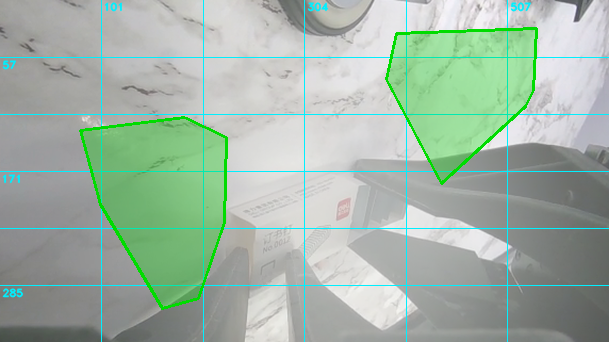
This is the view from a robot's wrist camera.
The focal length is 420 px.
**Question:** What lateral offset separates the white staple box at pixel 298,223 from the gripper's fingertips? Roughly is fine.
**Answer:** right by 1cm

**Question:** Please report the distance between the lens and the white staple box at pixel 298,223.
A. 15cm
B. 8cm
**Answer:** A. 15cm

